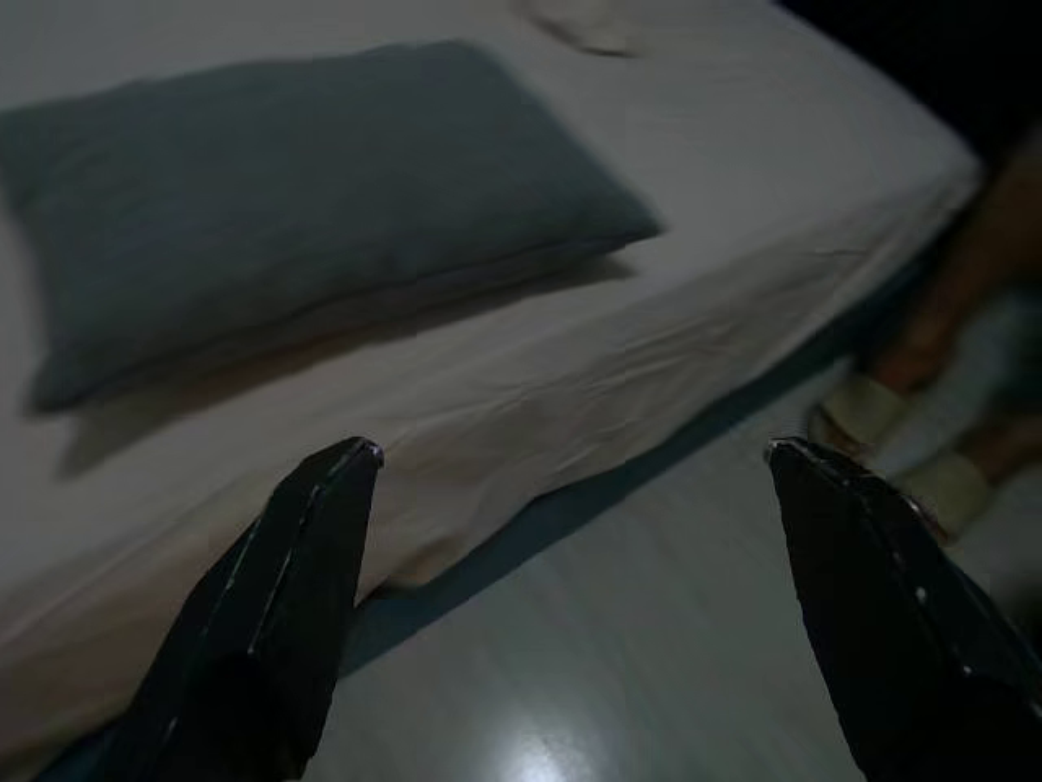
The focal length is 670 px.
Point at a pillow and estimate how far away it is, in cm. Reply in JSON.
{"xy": [292, 178], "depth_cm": 43.1}
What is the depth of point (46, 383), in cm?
36.4
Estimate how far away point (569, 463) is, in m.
0.680
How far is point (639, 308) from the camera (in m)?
0.597
